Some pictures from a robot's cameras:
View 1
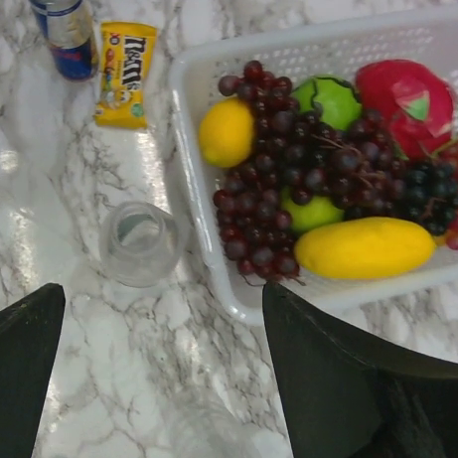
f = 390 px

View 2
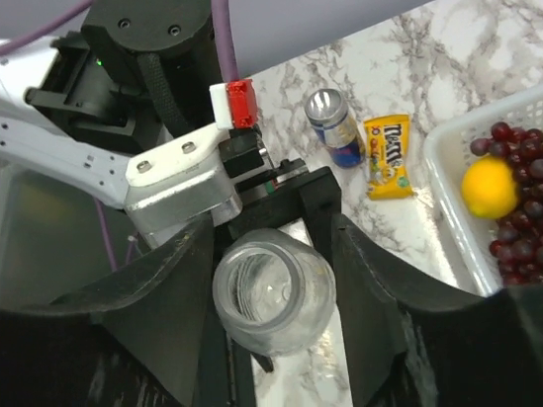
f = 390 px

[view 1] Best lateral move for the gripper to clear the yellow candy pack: right.
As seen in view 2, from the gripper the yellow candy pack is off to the right.
